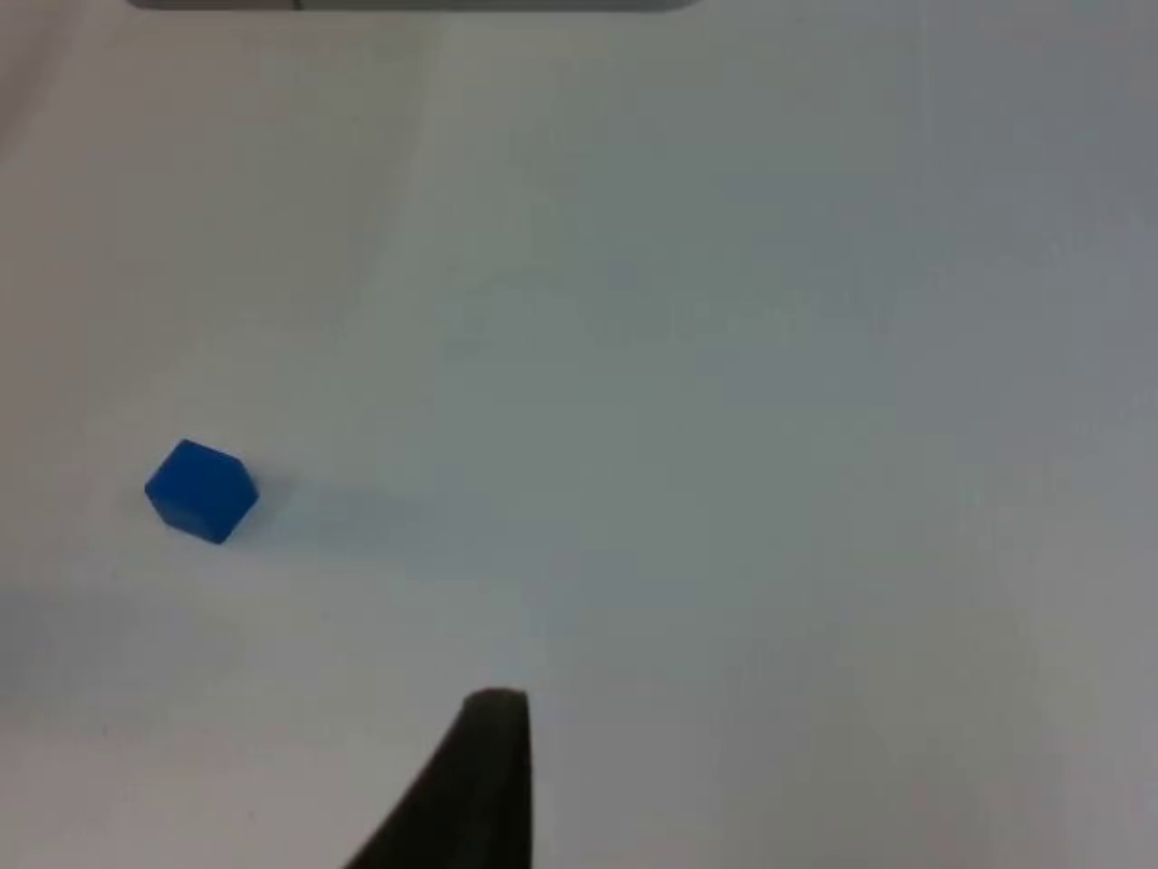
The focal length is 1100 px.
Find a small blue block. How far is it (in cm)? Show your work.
Location: (203, 489)
Edges: (165, 462), (239, 520)
Apparent size = √((239 - 165)² + (520 - 462)²) = 94 px
True size ≈ 3.8 cm
Depth = focal length · true size / apparent size = 1100 · 3.8 / 94 = 44.5 cm
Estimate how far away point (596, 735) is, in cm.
41.1
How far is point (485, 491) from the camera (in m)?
0.477
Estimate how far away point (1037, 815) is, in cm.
38.4
